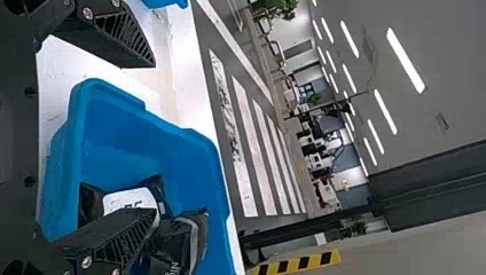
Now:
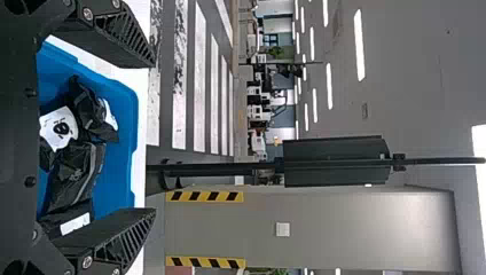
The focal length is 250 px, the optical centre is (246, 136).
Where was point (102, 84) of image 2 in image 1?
[175, 134]
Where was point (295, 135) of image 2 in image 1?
[363, 173]
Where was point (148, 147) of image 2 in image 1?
hidden
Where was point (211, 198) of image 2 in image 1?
[302, 266]
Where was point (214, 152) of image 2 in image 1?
[287, 213]
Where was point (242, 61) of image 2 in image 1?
[286, 116]
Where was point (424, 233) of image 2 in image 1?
out of view
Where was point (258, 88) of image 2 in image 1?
[309, 137]
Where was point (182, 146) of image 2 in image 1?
[254, 212]
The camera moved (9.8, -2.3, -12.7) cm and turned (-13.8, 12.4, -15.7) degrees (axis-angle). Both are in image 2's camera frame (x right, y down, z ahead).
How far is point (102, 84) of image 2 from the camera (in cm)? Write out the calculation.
Same point in image 1: (175, 134)
Lens distortion: small
Without the rotation = (175, 134) rotated by (13.8, -12.4, 15.7) degrees = (120, 40)
Disparity in y = 40 - 84 = -44 px
Pixels from centre = 40 - 136 = -96 px
Depth = (focal length * move down - pixels from centre * move ahead) / disparity = (250 * (-2.3) - (-96) * (-12.7)) / (-44) = (-575 - 1219.2) / (-44) = -1794.2 / (-44) = 40.8 cm
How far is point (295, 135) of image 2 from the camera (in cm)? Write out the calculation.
Same point in image 1: (363, 173)
Lens distortion: small
Without the rotation = (363, 173) rotated by (13.8, -12.4, 15.7) degrees = (296, 133)
Disparity in y = 133 - 135 = -2 px, too small to triangulate
Estimated depth: about 798.0 cm
